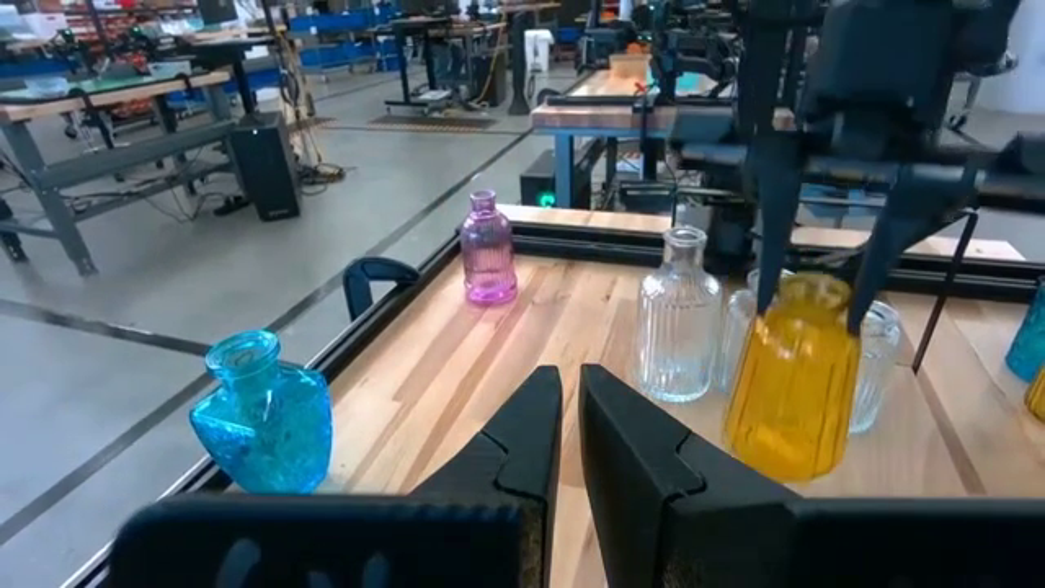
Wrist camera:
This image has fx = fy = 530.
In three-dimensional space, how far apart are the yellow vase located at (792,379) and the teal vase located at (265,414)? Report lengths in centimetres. 32.2 centimetres.
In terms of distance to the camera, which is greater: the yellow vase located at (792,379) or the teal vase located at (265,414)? The teal vase.
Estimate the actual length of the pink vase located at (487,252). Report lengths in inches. 5.4 inches.
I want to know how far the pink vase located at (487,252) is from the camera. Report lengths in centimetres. 61.8 centimetres.
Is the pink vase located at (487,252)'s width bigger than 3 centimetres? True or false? True.
